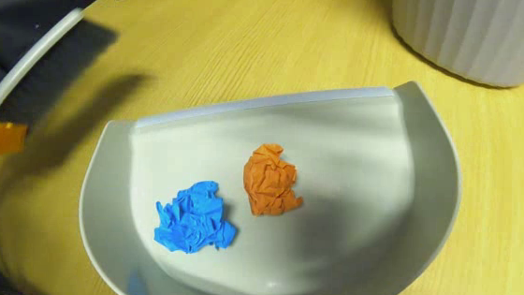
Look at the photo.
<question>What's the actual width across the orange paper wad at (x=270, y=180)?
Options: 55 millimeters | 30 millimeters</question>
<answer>30 millimeters</answer>
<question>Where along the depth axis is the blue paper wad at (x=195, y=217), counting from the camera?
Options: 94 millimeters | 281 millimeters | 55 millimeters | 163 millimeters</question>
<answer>163 millimeters</answer>
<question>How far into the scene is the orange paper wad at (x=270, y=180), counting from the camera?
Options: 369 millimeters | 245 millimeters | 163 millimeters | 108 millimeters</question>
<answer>163 millimeters</answer>
